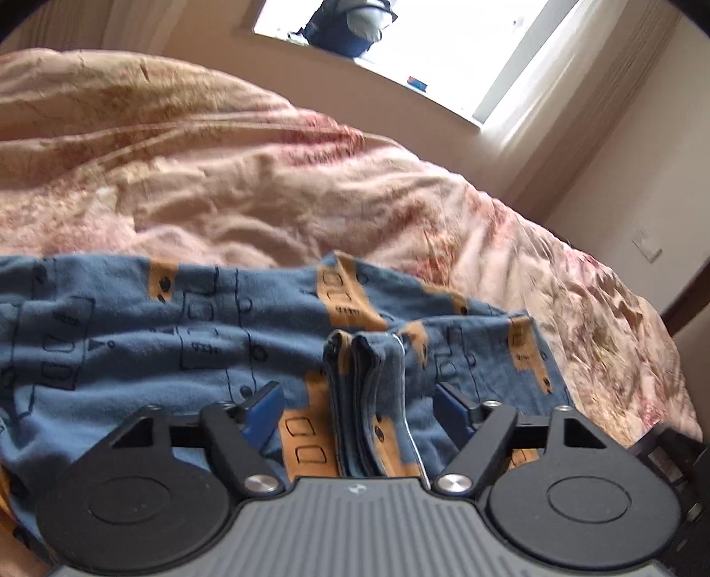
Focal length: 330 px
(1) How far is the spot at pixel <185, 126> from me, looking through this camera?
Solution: roughly 237 millimetres
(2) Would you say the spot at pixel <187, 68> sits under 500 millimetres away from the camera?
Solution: yes
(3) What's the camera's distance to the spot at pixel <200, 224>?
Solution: roughly 209 millimetres
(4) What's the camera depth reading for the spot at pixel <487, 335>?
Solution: roughly 252 millimetres
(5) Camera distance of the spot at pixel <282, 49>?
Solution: roughly 1086 millimetres
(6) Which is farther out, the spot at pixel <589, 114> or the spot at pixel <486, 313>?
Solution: the spot at pixel <589, 114>
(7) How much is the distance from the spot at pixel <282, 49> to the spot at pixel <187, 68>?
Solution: roughly 1194 millimetres
